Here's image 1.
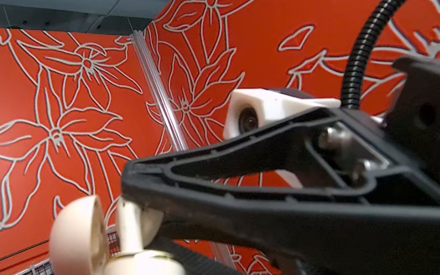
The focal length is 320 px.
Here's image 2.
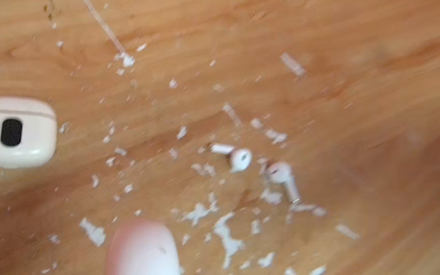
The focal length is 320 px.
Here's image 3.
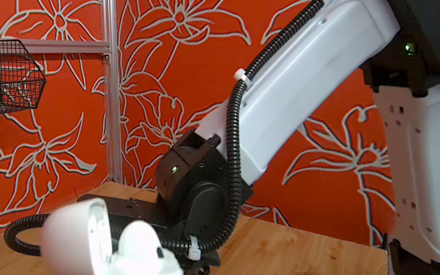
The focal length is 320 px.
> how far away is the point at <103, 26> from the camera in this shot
In camera coordinates, the point at <103, 26> has a depth of 36.2 inches.
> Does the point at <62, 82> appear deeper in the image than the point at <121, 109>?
no
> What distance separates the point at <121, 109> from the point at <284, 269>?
A string stretched from the point at <121, 109> to the point at <284, 269> would measure 25.2 inches.
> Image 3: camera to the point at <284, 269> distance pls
The point at <284, 269> appears at a camera distance of 24.3 inches.
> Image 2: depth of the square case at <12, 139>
The square case at <12, 139> lies at roughly 6.9 inches from the camera.
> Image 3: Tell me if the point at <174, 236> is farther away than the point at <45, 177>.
no
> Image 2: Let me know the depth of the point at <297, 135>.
Seen from the camera, the point at <297, 135> lies at a depth of 12.5 inches.
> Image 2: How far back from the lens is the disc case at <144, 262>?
The depth at the disc case at <144, 262> is 3.1 inches.
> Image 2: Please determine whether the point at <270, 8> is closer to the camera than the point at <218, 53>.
no
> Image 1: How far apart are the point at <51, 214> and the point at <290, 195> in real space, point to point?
Going straight from the point at <51, 214> to the point at <290, 195> covers 27.4 inches.
